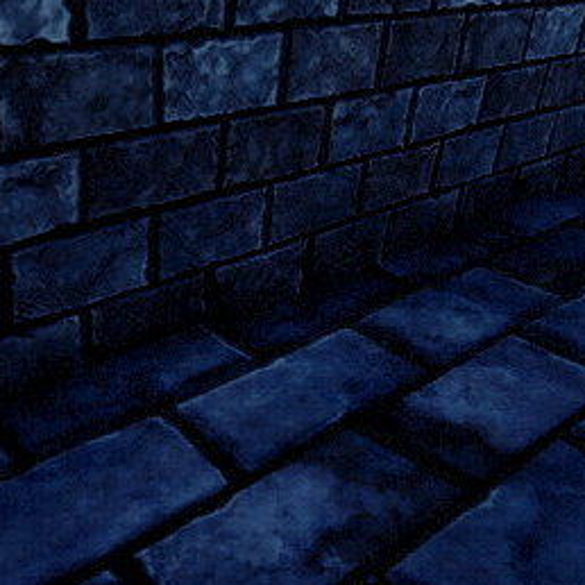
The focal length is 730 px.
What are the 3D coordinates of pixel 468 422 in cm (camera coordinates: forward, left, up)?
(168, -36, -28)

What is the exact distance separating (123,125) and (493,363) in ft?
3.53

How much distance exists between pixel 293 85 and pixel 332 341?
25.2 inches

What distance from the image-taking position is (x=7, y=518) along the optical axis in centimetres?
121

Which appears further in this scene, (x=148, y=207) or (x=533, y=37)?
(x=533, y=37)

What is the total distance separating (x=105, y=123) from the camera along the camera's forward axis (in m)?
1.41

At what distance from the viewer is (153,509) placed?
4.25ft

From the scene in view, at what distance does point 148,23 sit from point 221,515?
95 centimetres

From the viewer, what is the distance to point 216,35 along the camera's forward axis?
1538 mm

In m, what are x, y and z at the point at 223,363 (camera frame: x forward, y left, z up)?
(1.73, 0.18, -0.17)

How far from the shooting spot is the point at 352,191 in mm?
2130

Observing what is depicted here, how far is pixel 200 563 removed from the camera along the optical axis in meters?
1.20

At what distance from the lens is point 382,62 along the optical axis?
1998 millimetres

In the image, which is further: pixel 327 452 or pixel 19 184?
pixel 327 452

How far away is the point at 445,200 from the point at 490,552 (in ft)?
4.75

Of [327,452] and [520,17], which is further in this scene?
[520,17]

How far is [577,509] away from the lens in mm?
1451

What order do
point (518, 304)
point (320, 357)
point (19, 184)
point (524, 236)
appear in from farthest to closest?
point (524, 236), point (518, 304), point (320, 357), point (19, 184)

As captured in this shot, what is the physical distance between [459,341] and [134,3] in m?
1.15

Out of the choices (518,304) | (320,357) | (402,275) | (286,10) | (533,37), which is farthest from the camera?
(533,37)

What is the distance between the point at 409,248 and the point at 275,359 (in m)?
0.89

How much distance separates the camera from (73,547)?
3.90ft

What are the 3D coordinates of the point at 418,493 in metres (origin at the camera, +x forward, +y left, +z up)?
(1.45, -0.23, -0.38)
